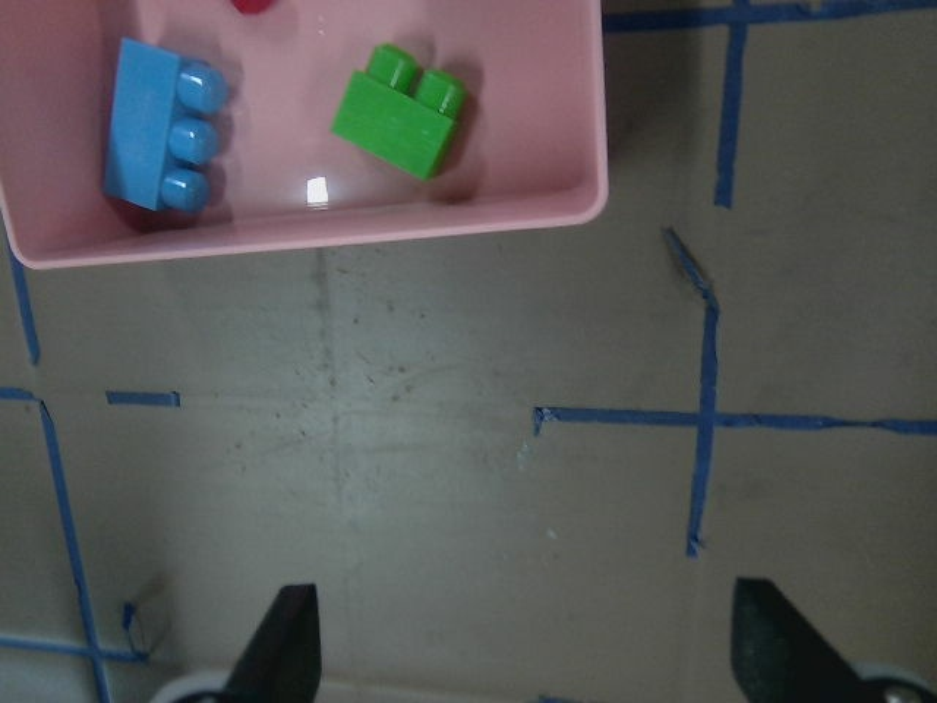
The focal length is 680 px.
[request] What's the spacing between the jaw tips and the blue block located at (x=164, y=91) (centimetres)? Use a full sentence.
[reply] The blue block located at (x=164, y=91) sits 37.8 centimetres from the gripper's fingertips.
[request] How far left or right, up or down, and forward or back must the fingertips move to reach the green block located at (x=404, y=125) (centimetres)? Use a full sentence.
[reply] The end effector reaches the green block located at (x=404, y=125) with its fingertips after moving 5.0 centimetres to the left, 16.0 centimetres up and 24.3 centimetres forward.
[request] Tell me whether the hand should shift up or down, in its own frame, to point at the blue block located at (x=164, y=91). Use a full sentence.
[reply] In the end effector's frame, pointing straight at the blue block located at (x=164, y=91) requires the gripper to move up.
